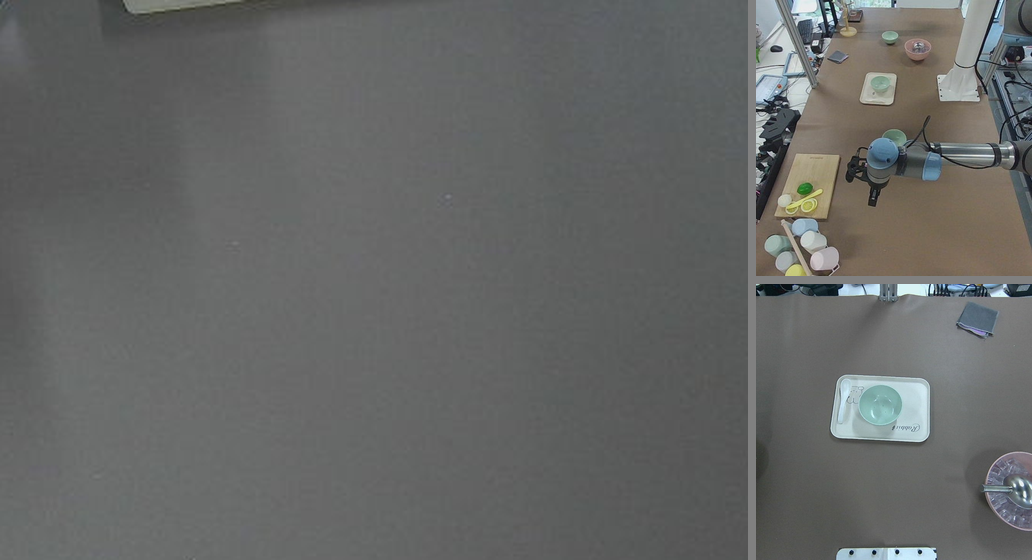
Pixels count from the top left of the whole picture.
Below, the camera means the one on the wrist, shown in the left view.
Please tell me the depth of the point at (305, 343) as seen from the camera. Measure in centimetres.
Depth: 39.2cm.
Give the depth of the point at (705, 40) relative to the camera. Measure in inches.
Close to 16.7in.
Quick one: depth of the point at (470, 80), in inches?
It's roughly 16.2in from the lens.
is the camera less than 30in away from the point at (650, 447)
yep
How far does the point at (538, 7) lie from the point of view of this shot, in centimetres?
Close to 42.0cm.
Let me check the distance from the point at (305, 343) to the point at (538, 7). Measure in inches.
Roughly 7.6in in a straight line.
